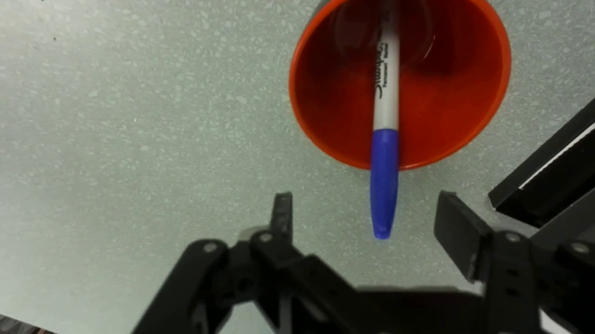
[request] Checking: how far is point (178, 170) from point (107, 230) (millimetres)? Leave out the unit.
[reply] 148
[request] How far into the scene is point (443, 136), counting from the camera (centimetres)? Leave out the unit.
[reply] 16.6
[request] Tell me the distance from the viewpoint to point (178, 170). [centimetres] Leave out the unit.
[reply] 31.3
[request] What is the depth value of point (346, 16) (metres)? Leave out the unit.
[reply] 0.199
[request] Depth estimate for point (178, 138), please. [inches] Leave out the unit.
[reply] 11.4
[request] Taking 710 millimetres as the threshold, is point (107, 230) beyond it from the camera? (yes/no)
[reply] No.
